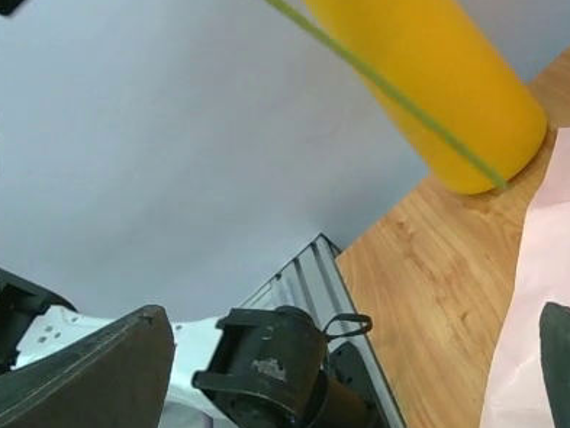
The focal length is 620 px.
- viewer distance to the surface at (473, 415): 0.436 m.
- the surface at (321, 247) camera distance: 0.757 m.
- more distant of the surface at (224, 161) / the surface at (424, 150): The surface at (224, 161).
- far object the surface at (528, 216) vs the surface at (544, 51): The surface at (544, 51).
